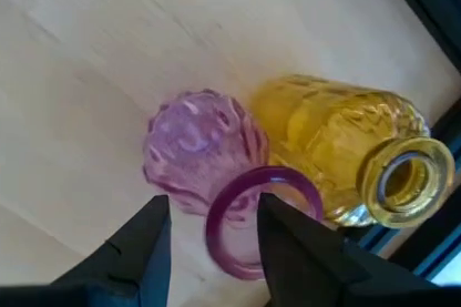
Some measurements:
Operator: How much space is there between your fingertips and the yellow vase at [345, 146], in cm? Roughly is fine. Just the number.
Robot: 6
